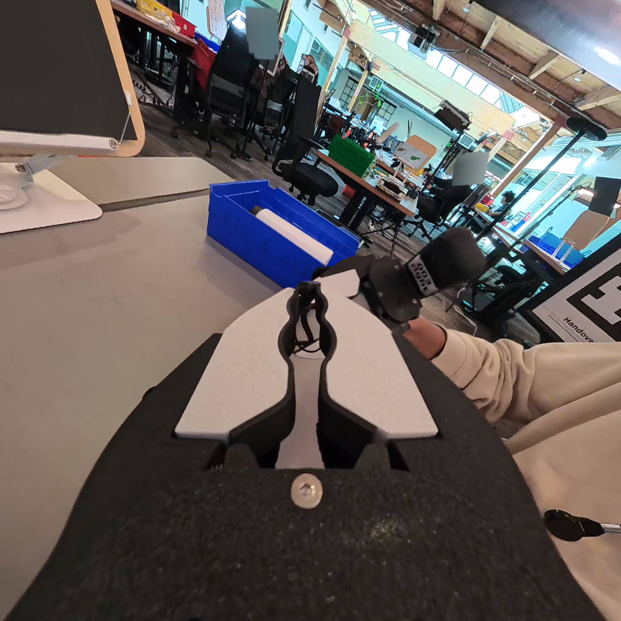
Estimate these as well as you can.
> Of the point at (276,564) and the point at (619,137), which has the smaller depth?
point at (276,564)
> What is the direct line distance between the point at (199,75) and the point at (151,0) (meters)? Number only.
0.56
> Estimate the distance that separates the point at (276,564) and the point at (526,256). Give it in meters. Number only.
3.13
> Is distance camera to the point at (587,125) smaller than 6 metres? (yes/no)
yes
